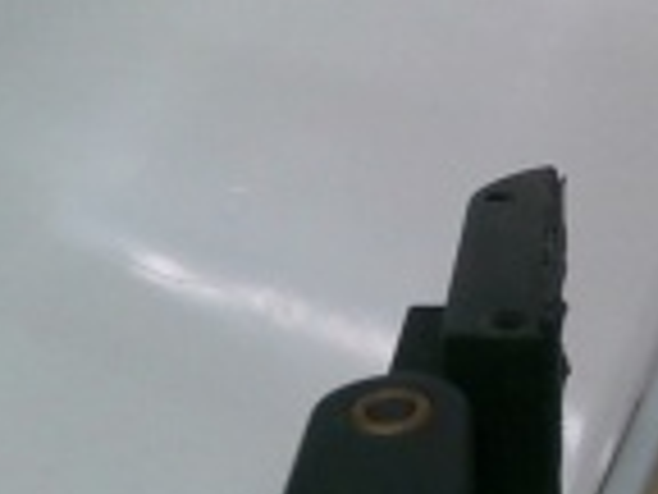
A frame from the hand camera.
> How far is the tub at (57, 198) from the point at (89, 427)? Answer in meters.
0.052
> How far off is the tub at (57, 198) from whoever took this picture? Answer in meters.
0.222
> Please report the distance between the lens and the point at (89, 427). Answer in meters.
0.194
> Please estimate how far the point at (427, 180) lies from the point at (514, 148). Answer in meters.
0.019
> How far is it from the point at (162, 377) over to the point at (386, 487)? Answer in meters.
0.134
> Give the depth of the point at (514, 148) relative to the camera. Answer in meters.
0.199
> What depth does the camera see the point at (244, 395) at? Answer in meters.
0.189
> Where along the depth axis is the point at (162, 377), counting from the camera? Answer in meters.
0.195
